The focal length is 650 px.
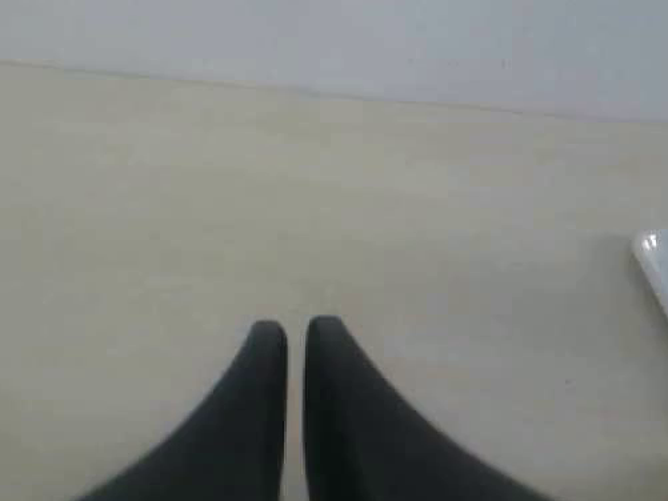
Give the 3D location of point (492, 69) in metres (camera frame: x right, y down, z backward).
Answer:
(0.155, -0.178, -0.650)

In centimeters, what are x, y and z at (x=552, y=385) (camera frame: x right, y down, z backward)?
(12.0, 7.4, -37.5)

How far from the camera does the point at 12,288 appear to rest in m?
0.395

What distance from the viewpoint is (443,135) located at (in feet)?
2.049

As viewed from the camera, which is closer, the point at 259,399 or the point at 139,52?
the point at 259,399

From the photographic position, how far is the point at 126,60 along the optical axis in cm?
66.8

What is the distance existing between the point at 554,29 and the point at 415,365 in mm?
399

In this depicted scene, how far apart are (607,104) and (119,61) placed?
497 mm

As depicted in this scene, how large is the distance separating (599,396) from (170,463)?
0.348 meters

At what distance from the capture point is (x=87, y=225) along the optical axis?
454mm

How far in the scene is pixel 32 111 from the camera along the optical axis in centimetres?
59.3

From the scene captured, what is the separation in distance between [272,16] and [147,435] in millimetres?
444

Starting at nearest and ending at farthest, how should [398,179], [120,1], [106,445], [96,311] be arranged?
[106,445] → [96,311] → [398,179] → [120,1]

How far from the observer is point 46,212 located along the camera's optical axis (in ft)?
1.519

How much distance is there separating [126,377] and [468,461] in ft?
1.003

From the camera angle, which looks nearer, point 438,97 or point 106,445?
point 106,445

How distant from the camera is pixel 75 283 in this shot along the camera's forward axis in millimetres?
404

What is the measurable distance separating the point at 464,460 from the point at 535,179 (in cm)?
52.6

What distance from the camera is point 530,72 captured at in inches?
25.60

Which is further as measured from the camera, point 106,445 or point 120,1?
point 120,1

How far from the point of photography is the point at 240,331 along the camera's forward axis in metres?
0.386

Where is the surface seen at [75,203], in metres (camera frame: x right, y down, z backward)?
(-0.191, -0.035, -0.476)

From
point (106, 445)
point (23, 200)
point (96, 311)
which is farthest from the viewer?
point (23, 200)
